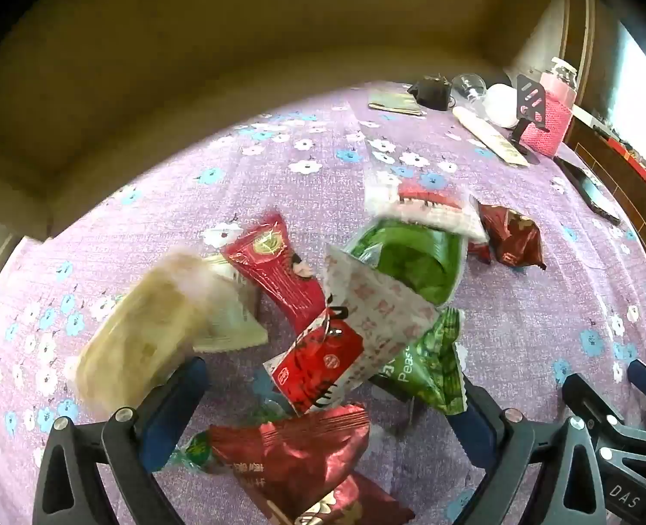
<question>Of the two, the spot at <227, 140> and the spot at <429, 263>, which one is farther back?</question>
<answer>Probably the spot at <227, 140>.</answer>
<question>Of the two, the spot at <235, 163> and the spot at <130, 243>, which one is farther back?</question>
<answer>Probably the spot at <235, 163>.</answer>
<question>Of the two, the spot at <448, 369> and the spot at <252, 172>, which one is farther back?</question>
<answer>Probably the spot at <252, 172>.</answer>
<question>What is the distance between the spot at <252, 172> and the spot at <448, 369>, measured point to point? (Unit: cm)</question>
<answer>Estimated: 20.5 centimetres.</answer>
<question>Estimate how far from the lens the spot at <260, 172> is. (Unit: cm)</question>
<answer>Maybe 21.3 centimetres.</answer>
